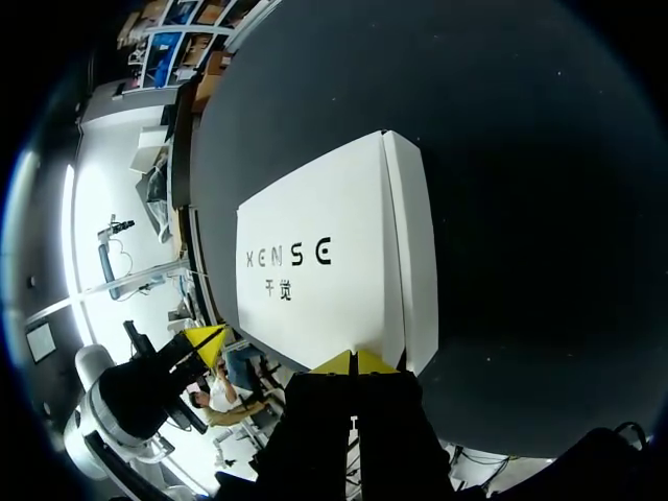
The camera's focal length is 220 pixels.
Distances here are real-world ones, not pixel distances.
<question>How far are pixel (269, 253) and pixel (243, 207) from each other?</question>
<answer>8.6 centimeters</answer>
<question>What's the range from the camera to pixel (243, 207)?</question>
<answer>21.5 centimeters</answer>
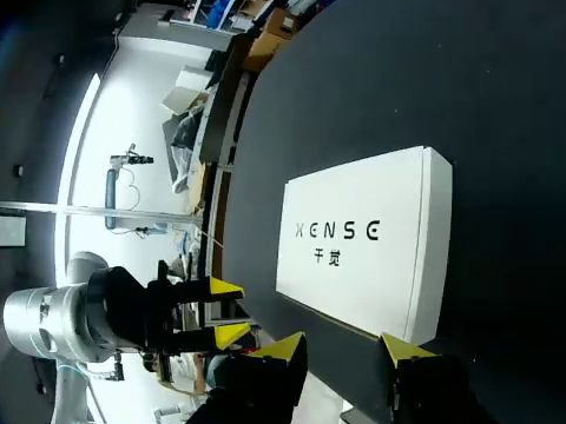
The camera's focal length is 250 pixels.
<question>How far are pixel (239, 48) and pixel (219, 172) from each other?</question>
<answer>134.8 centimeters</answer>
<question>What's the range from the camera to pixel (359, 211)?</question>
<answer>19.9 centimeters</answer>
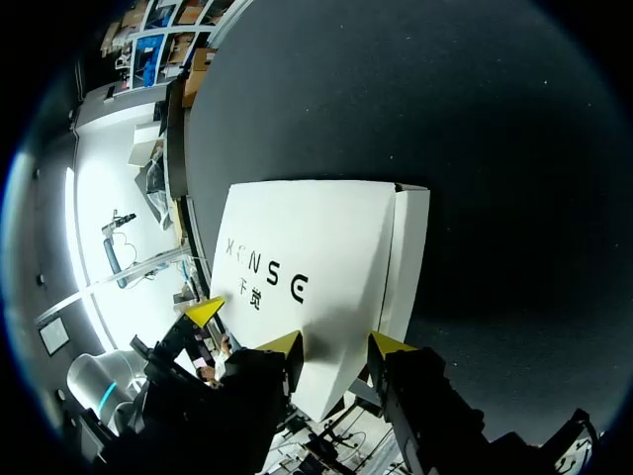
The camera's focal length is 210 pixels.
<question>How far are pixel (188, 320) and pixel (304, 322) from each other?</question>
<answer>16.7 centimeters</answer>
<question>What's the range from the camera to pixel (221, 303)?</question>
<answer>21.3 centimeters</answer>
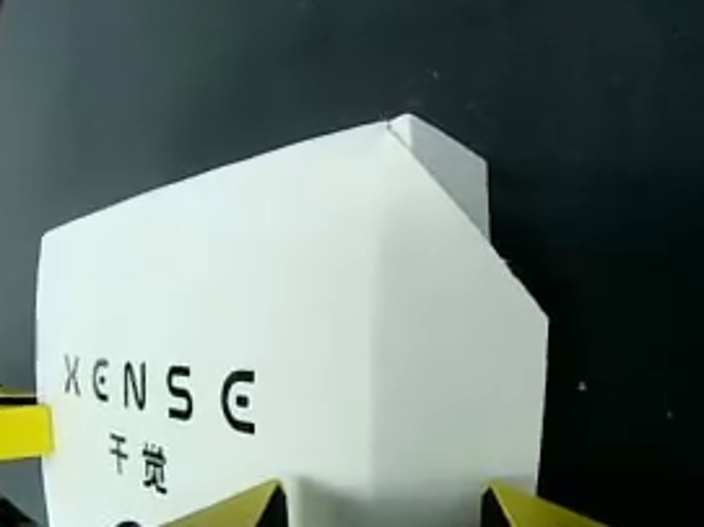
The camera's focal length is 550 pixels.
<question>How far are pixel (66, 455) and pixel (146, 170) from each other?</question>
<answer>14.1 centimeters</answer>
<question>What's the range from the camera to pixel (66, 455)?</question>
<answer>20.7 centimeters</answer>
